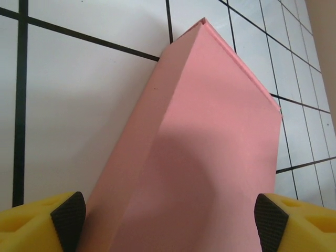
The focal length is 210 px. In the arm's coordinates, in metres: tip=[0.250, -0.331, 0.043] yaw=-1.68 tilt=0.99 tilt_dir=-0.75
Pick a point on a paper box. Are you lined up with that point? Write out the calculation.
Paper box: at (210, 131)
Going straight down, the gripper lands at: (170, 202)
Error right in the image ≈ 0.025 m
Error up in the image ≈ 0.037 m
Image right, in the arm's axes = (cos(yaw), sin(yaw)) = (cos(-1.68), sin(-1.68)) = (-0.109, -0.994)
Image up, in the arm's axes = (-sin(yaw), cos(yaw)) = (0.994, -0.109)
Move = error right · image right + error up · image up = 0.025 · (-0.109, -0.994) + 0.037 · (0.994, -0.109) = (0.034, -0.029) m
Target = tip + move = (0.250, -0.331) + (0.034, -0.029) = (0.284, -0.360) m
Length of the move = √(0.034² + (-0.029)²) = 0.045 m
Lined up (within 0.02 m)? 0.045 ≥ 0.02, so no
